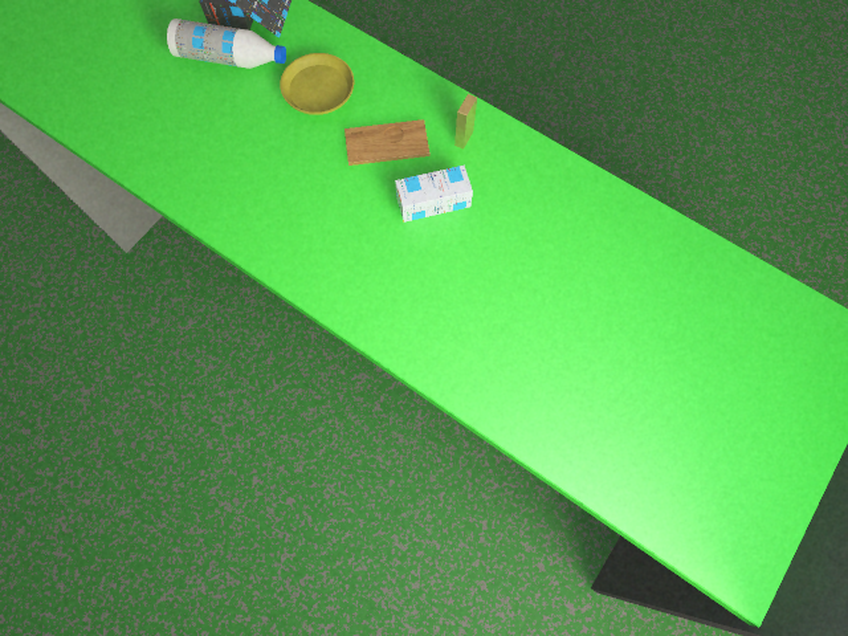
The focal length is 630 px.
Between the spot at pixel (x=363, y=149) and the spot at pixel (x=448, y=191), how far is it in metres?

0.19

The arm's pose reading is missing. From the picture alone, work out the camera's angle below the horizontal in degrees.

70

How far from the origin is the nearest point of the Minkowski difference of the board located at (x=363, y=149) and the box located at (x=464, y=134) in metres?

0.05

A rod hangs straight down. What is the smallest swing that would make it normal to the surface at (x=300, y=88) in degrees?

0

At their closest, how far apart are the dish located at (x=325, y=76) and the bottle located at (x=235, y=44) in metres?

0.01

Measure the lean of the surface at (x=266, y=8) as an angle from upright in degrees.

45

